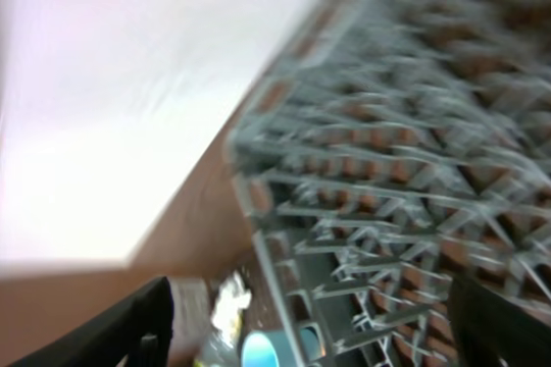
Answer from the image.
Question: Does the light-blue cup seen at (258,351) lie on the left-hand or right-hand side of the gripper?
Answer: Left, I think.

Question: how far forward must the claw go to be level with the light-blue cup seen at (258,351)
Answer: About 23cm, forward only.

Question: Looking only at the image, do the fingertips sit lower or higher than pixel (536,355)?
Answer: In the image, the fingertips appear higher than pixel (536,355).

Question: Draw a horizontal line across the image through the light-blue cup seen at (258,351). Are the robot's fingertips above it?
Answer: Yes.

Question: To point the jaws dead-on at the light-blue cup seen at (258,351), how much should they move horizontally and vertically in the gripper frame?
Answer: Move 7cm left and 31cm down.

